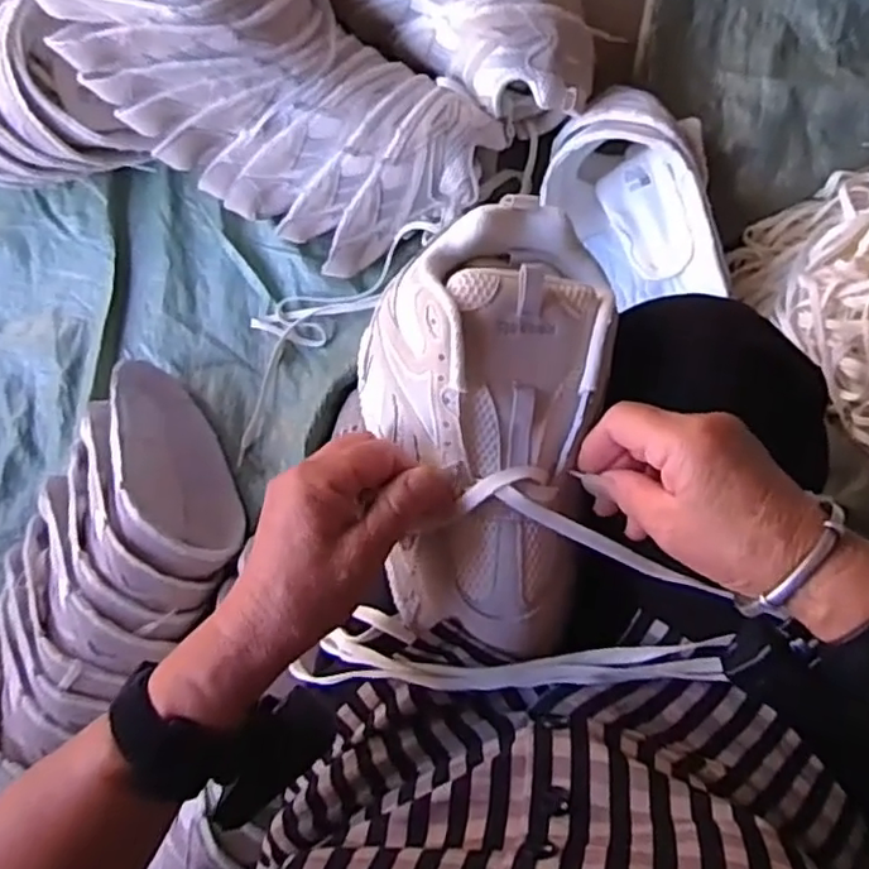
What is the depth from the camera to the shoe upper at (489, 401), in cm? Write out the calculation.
Opposite edges: (504, 198), (428, 630)
Actual span across the line of sight ≈ 23.2 cm
Apparent span = √((504 − 428)² + (630 − 198)²) = 439 px
Focal length ≈ 750 px
Distance from the camera = focal length × actual span ÷ apparent span = 750 × 23.2 ÷ 439 = 39.6 cm
